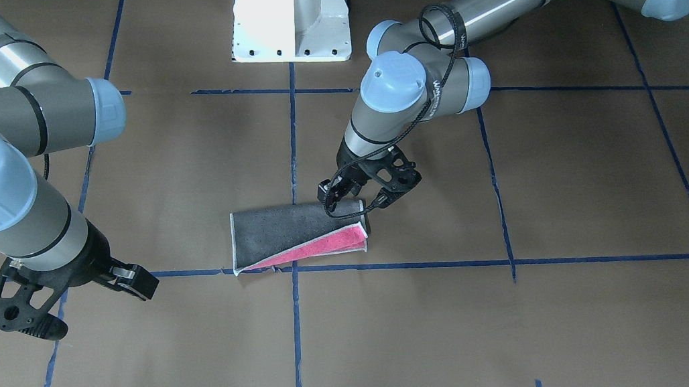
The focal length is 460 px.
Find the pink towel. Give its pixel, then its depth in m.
(265, 237), 0.850 m
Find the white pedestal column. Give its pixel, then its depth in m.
(280, 15), 1.005 m
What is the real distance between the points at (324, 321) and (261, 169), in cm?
32.5
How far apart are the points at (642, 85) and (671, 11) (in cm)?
42.8
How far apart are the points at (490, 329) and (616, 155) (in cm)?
48.3
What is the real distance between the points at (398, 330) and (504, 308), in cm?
19.5
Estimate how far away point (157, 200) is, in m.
0.881
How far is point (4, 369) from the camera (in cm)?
74.7
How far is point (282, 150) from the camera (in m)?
0.932
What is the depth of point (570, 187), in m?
0.926
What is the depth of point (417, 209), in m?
0.891
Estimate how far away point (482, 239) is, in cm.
88.0
